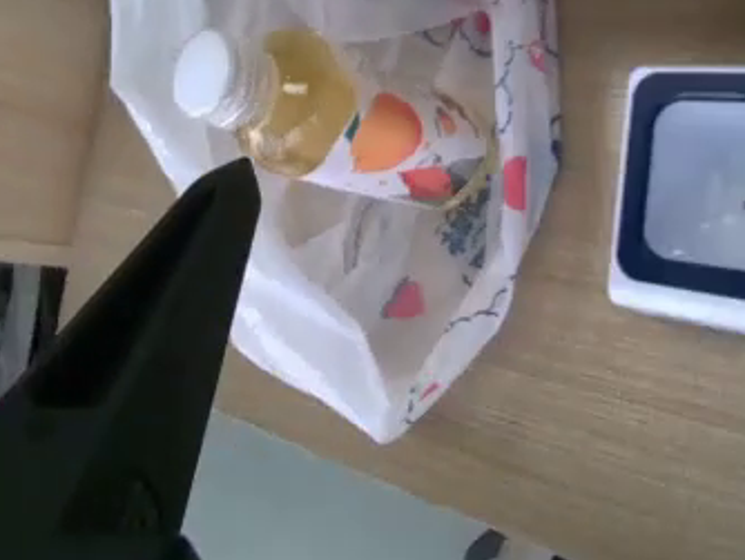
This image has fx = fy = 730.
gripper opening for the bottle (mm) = 56
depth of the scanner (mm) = 287
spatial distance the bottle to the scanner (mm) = 192
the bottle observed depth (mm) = 320
